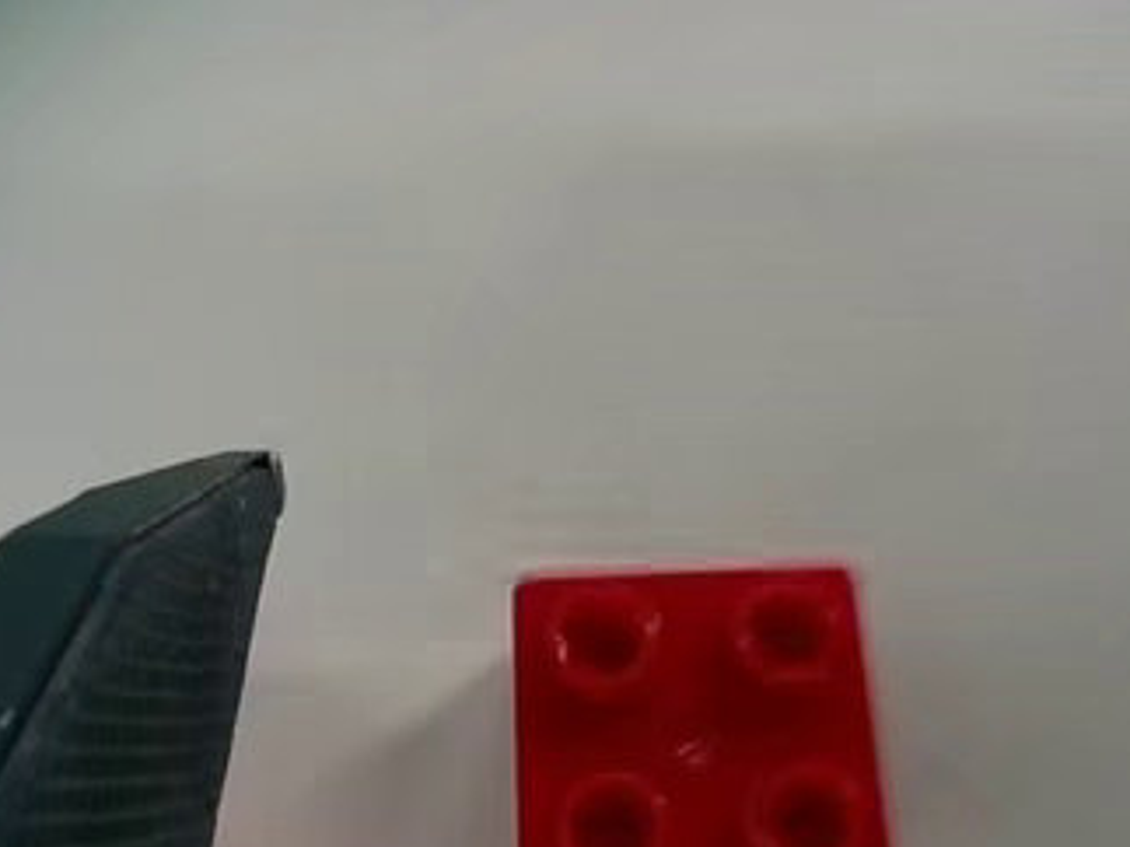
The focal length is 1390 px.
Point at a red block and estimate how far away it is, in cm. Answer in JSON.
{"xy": [694, 715], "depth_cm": 11.9}
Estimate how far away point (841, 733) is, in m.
0.116
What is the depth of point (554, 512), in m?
0.141
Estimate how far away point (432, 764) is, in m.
0.128
